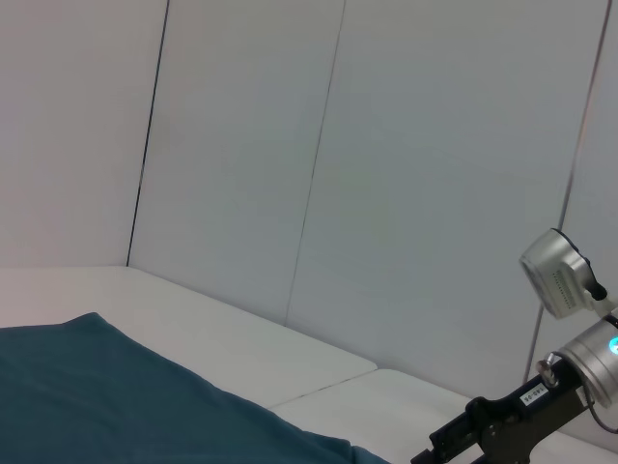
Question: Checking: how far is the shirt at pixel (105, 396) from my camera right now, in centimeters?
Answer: 56.9 cm

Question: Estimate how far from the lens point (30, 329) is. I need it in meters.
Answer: 0.708 m

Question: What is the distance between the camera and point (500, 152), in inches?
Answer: 31.3 in

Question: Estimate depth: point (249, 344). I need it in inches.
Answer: 32.8 in

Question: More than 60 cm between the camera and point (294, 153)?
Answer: yes

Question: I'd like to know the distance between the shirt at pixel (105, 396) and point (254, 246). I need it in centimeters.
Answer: 48.4 cm

